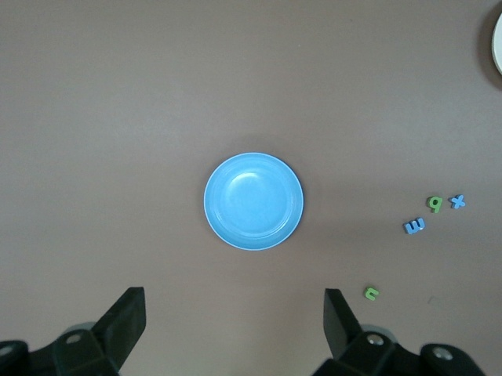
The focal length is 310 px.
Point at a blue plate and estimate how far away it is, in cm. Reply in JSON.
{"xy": [254, 201], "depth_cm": 62.9}
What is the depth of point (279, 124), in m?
0.614
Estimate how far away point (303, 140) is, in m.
0.616
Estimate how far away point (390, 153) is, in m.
0.614
